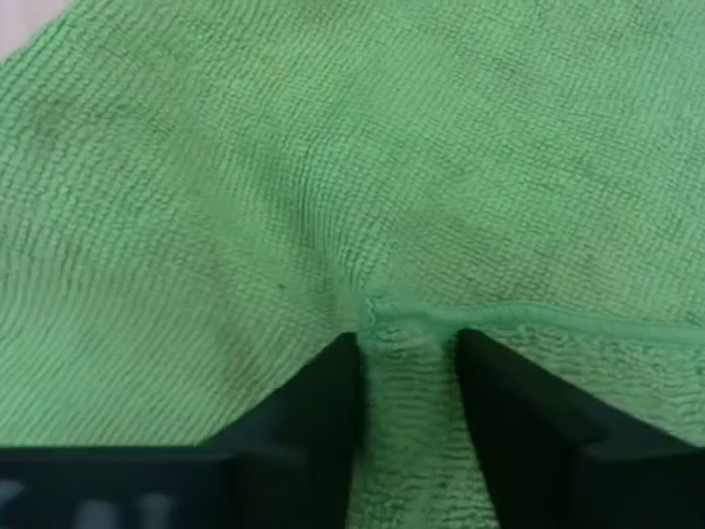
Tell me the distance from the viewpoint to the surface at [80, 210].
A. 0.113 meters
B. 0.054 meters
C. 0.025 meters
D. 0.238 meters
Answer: A
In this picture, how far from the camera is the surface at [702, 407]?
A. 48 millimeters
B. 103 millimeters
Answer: B
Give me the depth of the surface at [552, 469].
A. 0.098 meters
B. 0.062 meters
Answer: B
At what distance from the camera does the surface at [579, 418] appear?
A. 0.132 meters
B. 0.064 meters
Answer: B
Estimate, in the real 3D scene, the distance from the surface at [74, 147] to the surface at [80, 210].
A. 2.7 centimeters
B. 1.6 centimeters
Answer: B
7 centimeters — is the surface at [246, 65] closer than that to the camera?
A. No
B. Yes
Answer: A
